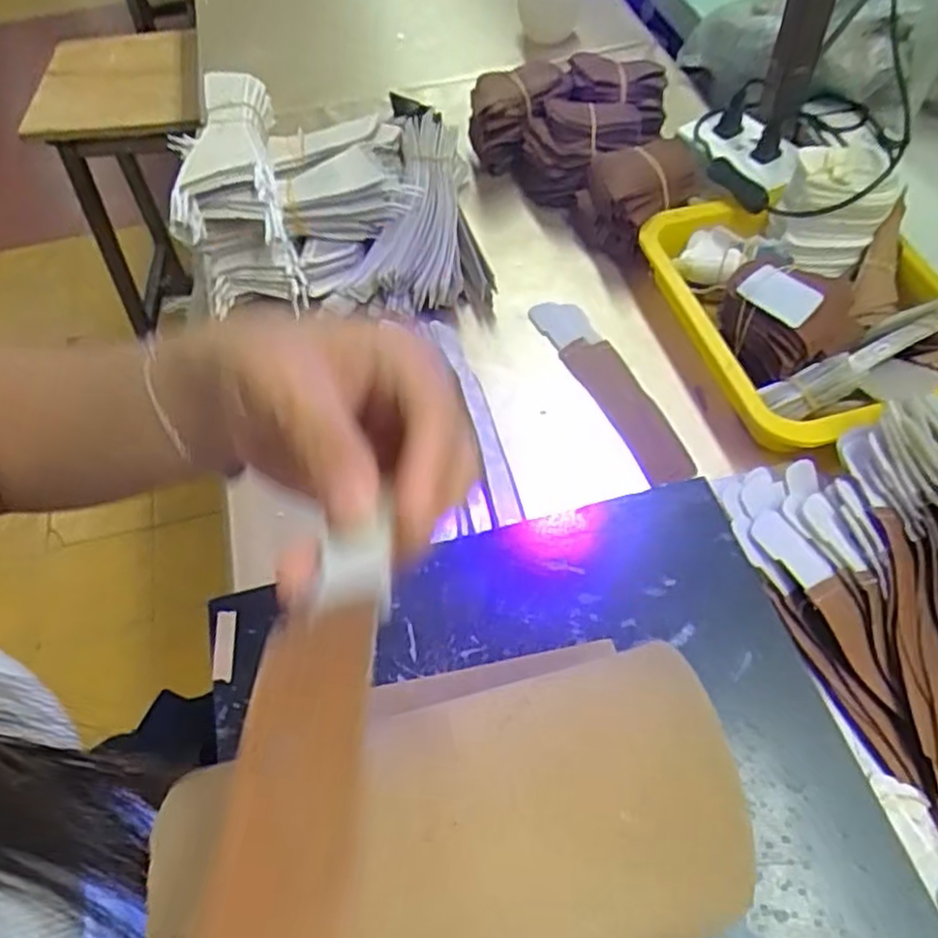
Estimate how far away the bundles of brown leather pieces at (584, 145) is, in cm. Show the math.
Endpoints: (476, 157), (699, 157)
True span ≈ 20.5 cm
Apparent span = 699 - 476 = 223 px
Focal length ≈ 710 px
Distance = focal length * true span / apparent span = 710 * 20.5 / 223 = 65.3 cm
